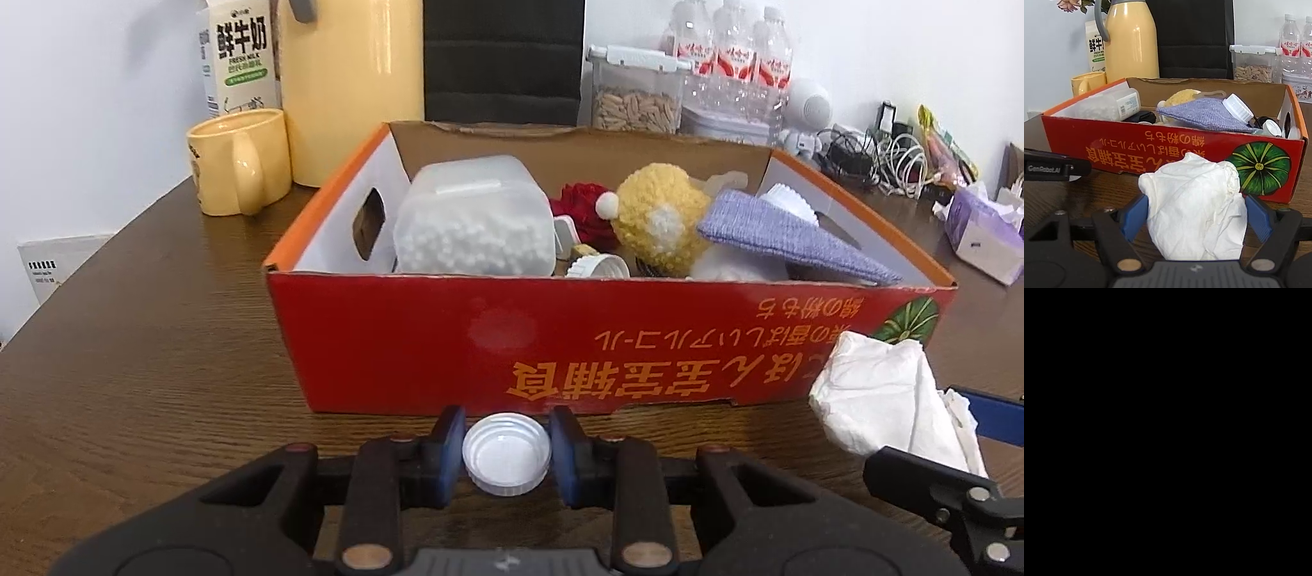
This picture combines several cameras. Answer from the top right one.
<question>Depth to the spot at pixel (1193, 148), please.
a. 20.4 cm b. 34.3 cm c. 57.4 cm d. 96.1 cm</question>
<answer>a</answer>
<question>Depth to the crumpled white tissue near (1193, 186), please.
a. 8.4 cm b. 20.3 cm c. 5.4 cm d. 13.0 cm</question>
<answer>d</answer>
<question>Depth to the spot at pixel (1091, 63), please.
a. 91.0 cm b. 63.3 cm c. 130.8 cm d. 187.9 cm</question>
<answer>b</answer>
<question>Depth to the spot at pixel (1221, 57), please.
a. 53.9 cm b. 25.5 cm</question>
<answer>a</answer>
<question>Depth to the spot at pixel (1233, 143), please.
a. 18.5 cm b. 9.5 cm c. 36.3 cm d. 4.8 cm</question>
<answer>a</answer>
<question>Depth to the spot at pixel (1163, 50), please.
a. 176.2 cm b. 123.5 cm c. 60.6 cm d. 86.5 cm</question>
<answer>c</answer>
<question>Depth ordering question: the spot at pixel (1050, 193) in front of the spot at pixel (1285, 148) relative to the camera?
a. No b. Yes</question>
<answer>a</answer>
<question>How far apart are the spot at pixel (1285, 148) and the crumpled white tissue near (1193, 186) in real space, point to point?
a. 9.1 cm b. 5.0 cm c. 2.8 cm</question>
<answer>a</answer>
